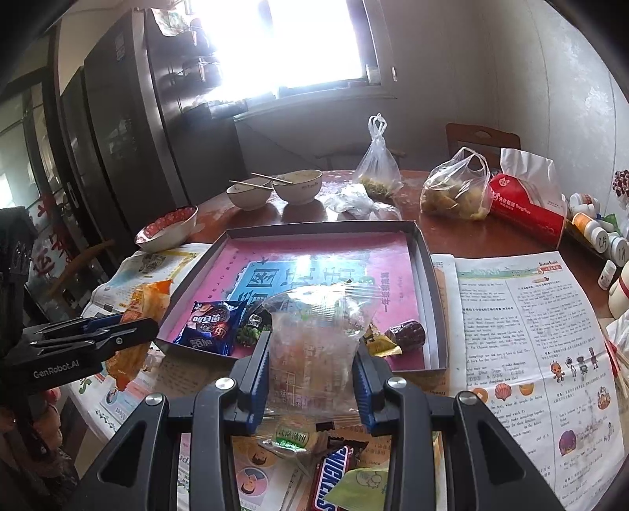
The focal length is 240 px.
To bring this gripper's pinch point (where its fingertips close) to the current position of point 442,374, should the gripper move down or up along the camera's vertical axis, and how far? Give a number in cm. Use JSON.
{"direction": "down", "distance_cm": 3.9}

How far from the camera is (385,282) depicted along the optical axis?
271 mm

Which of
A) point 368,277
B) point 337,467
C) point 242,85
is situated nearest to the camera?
point 337,467

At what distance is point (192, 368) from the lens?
0.230 metres

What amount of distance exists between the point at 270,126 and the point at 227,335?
132.4 centimetres

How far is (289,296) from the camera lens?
0.378ft

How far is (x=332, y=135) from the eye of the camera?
3.793 ft

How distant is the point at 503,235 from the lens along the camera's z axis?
321 millimetres

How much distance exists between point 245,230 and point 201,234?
0.594 feet

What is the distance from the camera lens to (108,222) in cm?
103.5

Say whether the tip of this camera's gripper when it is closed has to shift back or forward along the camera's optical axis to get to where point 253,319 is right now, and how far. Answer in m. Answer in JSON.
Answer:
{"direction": "forward", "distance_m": 0.088}

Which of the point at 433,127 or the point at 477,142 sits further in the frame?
the point at 433,127

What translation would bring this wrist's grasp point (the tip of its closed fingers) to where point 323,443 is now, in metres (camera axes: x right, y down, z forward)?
(0.007, 0.085, 0.015)

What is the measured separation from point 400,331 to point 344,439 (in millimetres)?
98

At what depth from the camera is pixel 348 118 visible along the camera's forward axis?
1.079 meters

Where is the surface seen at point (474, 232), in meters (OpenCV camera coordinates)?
(0.277, -0.072, 0.340)

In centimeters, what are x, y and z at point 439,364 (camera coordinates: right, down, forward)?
(10.3, 7.2, 16.6)

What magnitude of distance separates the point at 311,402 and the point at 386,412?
0.037 metres

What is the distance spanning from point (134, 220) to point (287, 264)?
112.0cm

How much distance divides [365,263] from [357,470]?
9.36 inches

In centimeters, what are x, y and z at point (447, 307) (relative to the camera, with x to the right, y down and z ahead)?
(15.0, 3.6, 23.5)

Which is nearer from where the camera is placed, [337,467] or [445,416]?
[445,416]

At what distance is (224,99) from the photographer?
87.1 centimetres

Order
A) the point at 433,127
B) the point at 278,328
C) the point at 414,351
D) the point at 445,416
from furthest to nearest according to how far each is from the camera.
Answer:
the point at 433,127, the point at 414,351, the point at 278,328, the point at 445,416

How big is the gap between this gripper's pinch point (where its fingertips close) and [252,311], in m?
0.112

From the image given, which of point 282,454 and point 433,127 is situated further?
point 433,127

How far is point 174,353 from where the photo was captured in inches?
9.08
